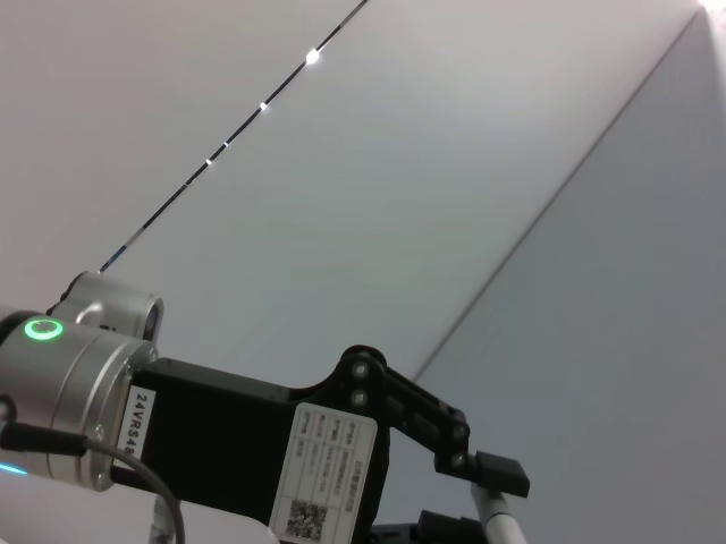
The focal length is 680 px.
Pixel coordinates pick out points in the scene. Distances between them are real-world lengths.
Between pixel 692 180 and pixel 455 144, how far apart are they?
26.9 centimetres

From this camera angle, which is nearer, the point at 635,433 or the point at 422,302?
the point at 635,433

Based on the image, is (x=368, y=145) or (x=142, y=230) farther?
(x=368, y=145)

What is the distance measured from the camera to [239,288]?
0.740m

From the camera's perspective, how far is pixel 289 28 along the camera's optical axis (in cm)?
74.8

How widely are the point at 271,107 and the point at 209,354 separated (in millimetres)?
275

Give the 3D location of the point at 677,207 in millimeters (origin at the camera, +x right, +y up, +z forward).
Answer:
(329, 70, 744)

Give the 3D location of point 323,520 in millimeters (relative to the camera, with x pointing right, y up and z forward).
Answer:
(-19, -99, 275)

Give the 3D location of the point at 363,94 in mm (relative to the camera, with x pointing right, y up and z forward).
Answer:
(-8, 206, 791)

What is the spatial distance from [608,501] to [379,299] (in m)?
0.344

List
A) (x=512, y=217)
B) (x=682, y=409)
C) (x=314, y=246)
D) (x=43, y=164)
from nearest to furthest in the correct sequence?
(x=682, y=409) → (x=43, y=164) → (x=314, y=246) → (x=512, y=217)

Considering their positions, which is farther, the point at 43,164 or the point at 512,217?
the point at 512,217

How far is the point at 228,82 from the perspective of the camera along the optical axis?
0.723 meters

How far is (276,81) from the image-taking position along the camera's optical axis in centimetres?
74.7

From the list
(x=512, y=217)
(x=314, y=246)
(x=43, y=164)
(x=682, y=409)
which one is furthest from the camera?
(x=512, y=217)

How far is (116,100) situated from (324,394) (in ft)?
1.677

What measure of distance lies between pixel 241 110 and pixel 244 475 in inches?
20.81

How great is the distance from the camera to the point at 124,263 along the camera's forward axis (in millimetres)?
693

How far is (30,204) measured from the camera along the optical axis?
64.7cm

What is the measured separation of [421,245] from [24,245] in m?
0.425

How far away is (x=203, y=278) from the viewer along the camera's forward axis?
0.724 metres

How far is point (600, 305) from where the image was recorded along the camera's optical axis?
0.715 metres

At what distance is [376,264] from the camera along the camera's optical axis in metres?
0.804
